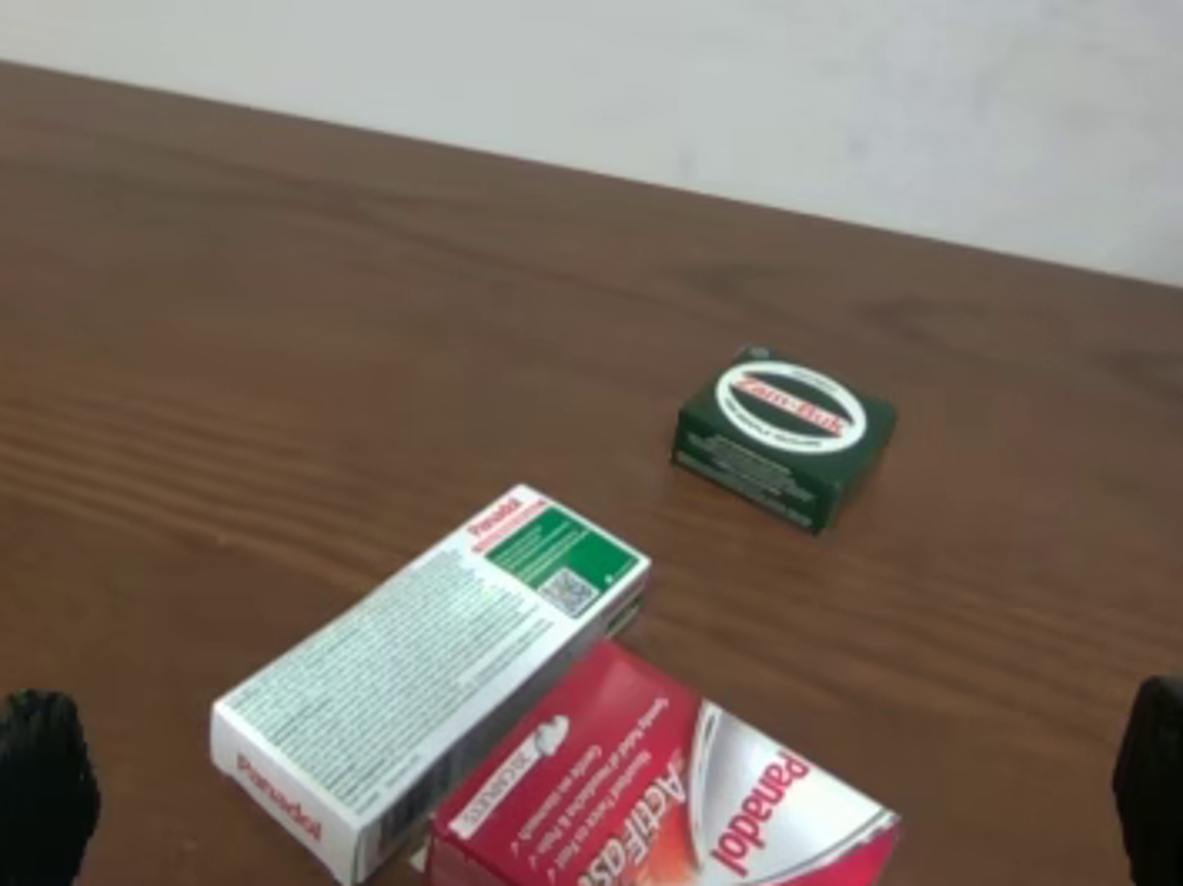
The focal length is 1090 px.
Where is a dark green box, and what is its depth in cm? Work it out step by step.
Position in the image: (783, 436)
Edge pixels: (701, 391), (862, 474)
Span in pixels = sqrt((862 - 701)**2 + (474 - 391)**2) = 181 px
Real span ~ 6.4 cm
Distance from the camera = focal length * real span / span in pixels = 1090 * 6.4 / 181 = 38.5 cm
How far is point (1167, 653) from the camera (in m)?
0.35
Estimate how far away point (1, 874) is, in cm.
8.6
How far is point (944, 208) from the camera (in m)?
0.59
